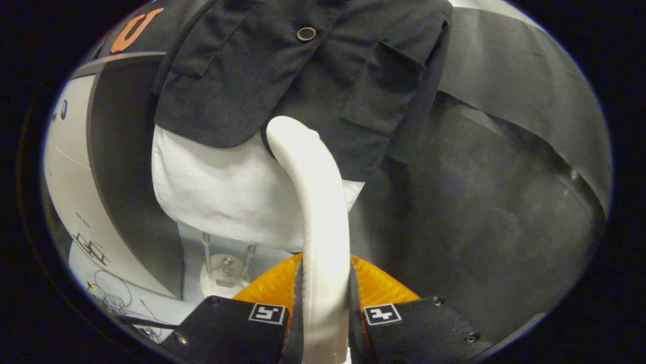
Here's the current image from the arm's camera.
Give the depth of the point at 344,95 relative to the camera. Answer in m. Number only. 0.194
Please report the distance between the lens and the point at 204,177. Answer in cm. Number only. 19.6
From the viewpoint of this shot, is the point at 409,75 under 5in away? Nope
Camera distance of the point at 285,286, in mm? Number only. 93
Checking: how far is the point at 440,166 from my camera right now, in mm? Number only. 444
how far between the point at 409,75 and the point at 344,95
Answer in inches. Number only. 3.9
